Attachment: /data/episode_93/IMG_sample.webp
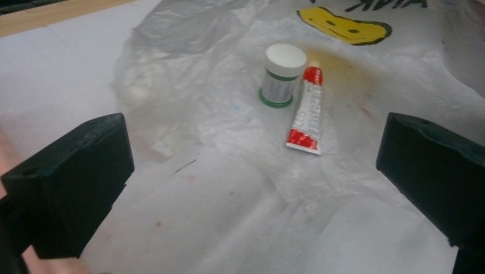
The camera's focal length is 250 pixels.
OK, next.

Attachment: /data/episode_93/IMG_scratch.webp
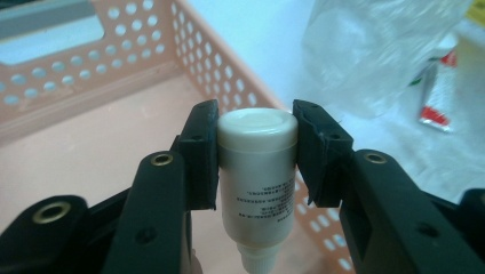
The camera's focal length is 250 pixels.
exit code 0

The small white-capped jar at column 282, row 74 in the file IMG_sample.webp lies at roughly 0.241 metres from the camera.
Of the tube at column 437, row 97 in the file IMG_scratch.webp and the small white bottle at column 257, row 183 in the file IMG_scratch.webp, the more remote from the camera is the tube.
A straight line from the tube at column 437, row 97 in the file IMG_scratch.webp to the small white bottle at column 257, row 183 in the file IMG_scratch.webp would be 0.278 metres long.
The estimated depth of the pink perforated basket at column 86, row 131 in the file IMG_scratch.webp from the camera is 0.223 metres.
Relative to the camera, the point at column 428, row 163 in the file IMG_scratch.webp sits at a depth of 0.236 metres.
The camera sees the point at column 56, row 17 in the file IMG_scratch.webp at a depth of 0.188 metres.
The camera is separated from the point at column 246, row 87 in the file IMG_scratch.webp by 0.173 metres.
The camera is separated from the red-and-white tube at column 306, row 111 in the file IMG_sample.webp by 0.258 metres.
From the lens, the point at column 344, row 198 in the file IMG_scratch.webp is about 0.081 metres away.
